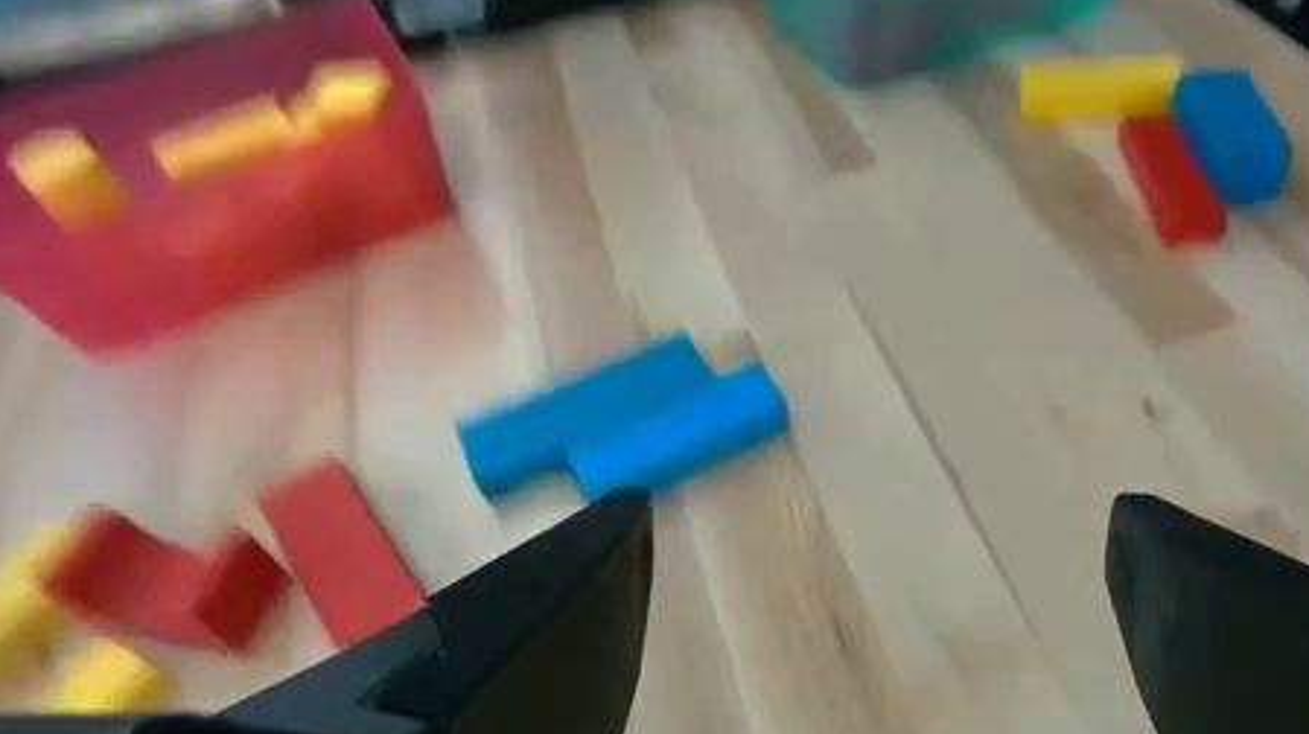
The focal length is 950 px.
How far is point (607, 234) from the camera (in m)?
0.427
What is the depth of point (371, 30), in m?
0.457
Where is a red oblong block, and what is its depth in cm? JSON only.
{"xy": [1185, 208], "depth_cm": 38.0}
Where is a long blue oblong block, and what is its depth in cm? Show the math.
Position in the image: (733, 415)
Opposite edges: (580, 485), (779, 393)
Apparent size = sqrt((779 - 580)**2 + (485 - 393)**2) = 219 px
Real size ~ 7.4 cm
Depth = focal length * real size / apparent size = 950 * 7.4 / 219 = 32.1 cm
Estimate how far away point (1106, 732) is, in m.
0.259
